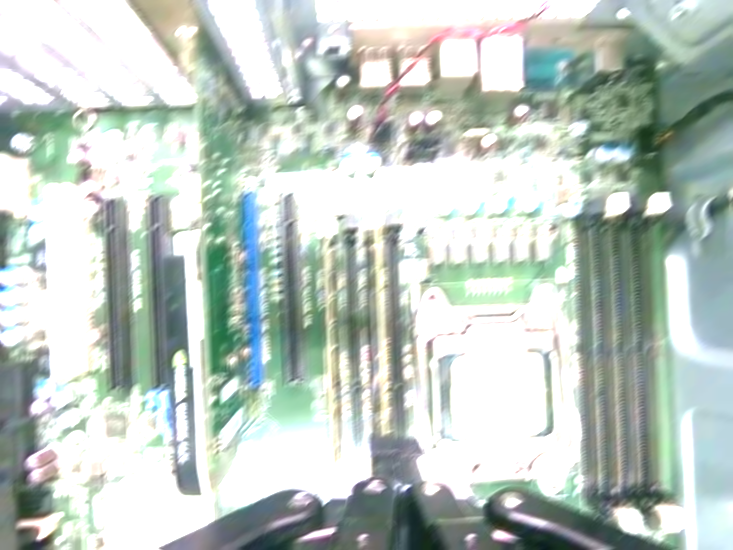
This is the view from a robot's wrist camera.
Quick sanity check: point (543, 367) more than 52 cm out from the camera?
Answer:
no
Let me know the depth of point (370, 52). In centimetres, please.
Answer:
It's about 20.3 cm away.
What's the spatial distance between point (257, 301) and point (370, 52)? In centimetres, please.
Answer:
~12.6 cm
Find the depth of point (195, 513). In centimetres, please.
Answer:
It's about 20.7 cm away.
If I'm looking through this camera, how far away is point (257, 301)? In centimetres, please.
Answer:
It's 21.9 cm away.
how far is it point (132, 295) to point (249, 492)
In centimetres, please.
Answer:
11.0 cm
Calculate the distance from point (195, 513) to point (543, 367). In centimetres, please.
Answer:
~17.8 cm
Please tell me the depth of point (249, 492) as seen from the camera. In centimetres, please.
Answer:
The depth is 21.7 cm.
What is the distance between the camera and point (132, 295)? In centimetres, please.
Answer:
Looks like 21.6 cm.
